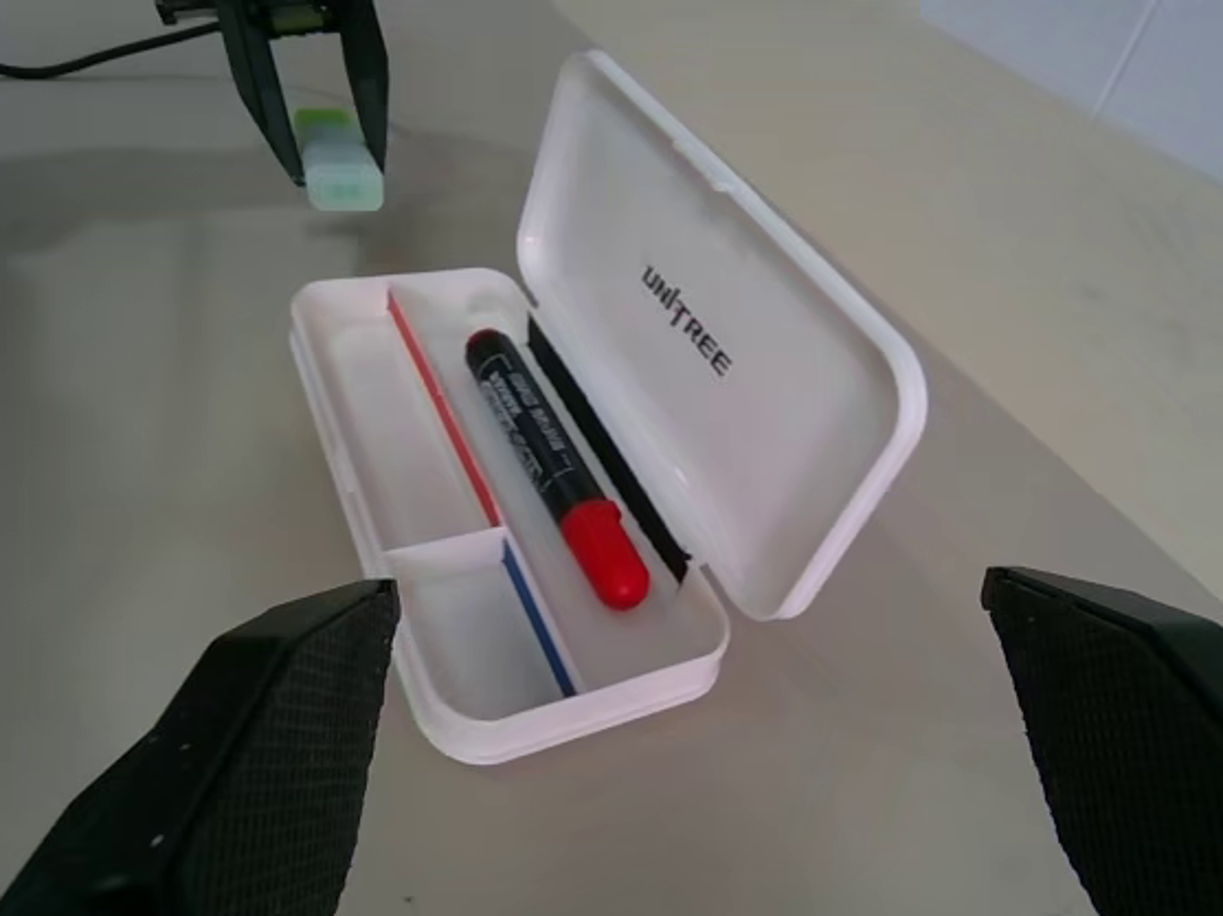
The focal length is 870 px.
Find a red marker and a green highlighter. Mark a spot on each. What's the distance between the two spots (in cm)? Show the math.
Red marker: pixel (587, 517), depth ≈ 25.6 cm
Green highlighter: pixel (339, 165), depth ≈ 31.1 cm
Difference across the image ≈ 15.8 cm
Depth difference = 31.1 − 25.6 = 5.5 cm
Distance = √(difference across the image² + depth difference²) = √(15.8² + 5.5²) = 16.7 cm
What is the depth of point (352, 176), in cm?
31.3
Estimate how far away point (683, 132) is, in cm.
22.1
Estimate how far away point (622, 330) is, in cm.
27.0
